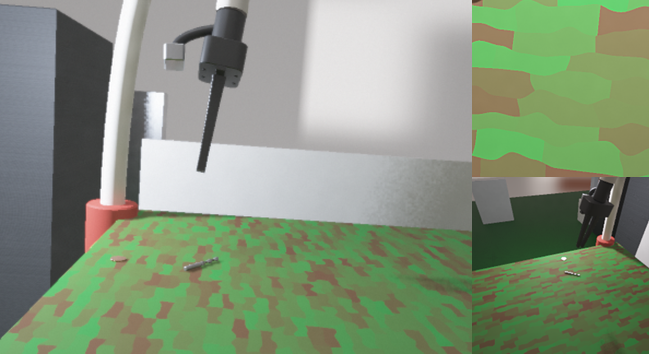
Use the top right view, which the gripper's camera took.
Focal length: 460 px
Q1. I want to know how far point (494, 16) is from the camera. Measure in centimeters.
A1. 25.1 cm.

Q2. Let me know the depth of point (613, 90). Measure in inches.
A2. 9.8 in.

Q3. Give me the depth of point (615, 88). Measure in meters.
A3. 0.249 m.

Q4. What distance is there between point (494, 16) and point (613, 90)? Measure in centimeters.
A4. 7.4 cm.

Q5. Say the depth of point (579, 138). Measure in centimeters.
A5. 25.0 cm.

